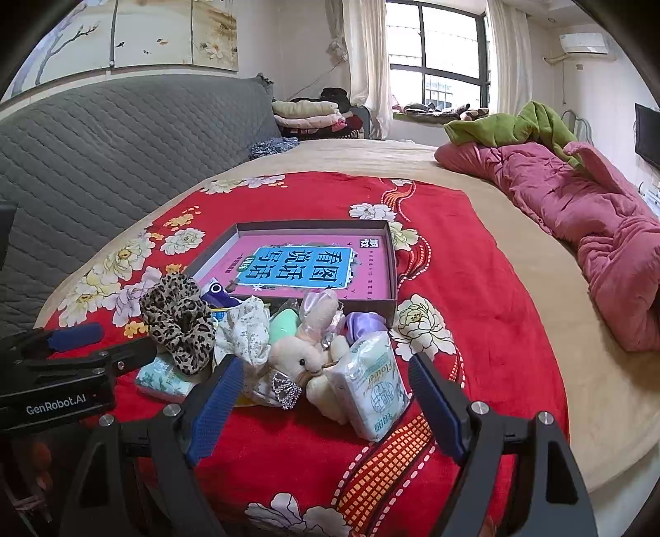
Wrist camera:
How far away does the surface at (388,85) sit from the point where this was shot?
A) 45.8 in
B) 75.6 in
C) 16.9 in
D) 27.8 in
B
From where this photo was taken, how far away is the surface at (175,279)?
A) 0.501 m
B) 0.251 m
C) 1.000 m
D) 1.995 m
B
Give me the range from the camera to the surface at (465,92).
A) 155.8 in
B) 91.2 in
B
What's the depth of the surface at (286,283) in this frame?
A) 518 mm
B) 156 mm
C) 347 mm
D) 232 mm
C
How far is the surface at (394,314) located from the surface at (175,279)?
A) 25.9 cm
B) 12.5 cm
A
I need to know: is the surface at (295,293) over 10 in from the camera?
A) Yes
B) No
A
